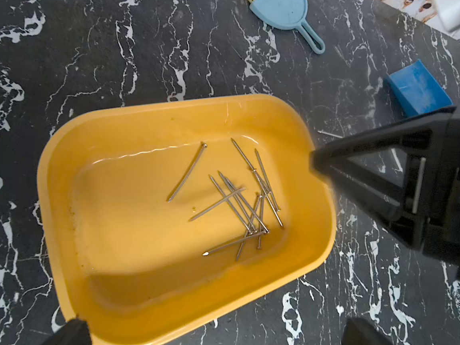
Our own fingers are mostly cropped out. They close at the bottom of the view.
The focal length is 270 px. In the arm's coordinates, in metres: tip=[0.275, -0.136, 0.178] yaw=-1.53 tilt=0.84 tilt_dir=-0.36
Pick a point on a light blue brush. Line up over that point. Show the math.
Light blue brush: at (279, 0)
Where the gripper would land: (145, 293)
Error right in the picture ≈ 0.166 m
Error up in the picture ≈ 0.375 m
Picture right, in the arm's axes = (cos(yaw), sin(yaw)) = (cos(-1.53), sin(-1.53)) = (0.041, -0.999)
Picture up, in the arm's axes = (-sin(yaw), cos(yaw)) = (0.999, 0.041)
Move = error right × picture right + error up × picture up = 0.166 × (0.041, -0.999) + 0.375 × (0.999, 0.041) = (0.381, -0.150) m
Target = tip + move = (0.275, -0.136) + (0.381, -0.150) = (0.656, -0.286) m
Distance to move = √(0.381² + (-0.150)²) = 0.409 m
Lined up already (within 0.02 m)? 0.409 ≥ 0.02, so no
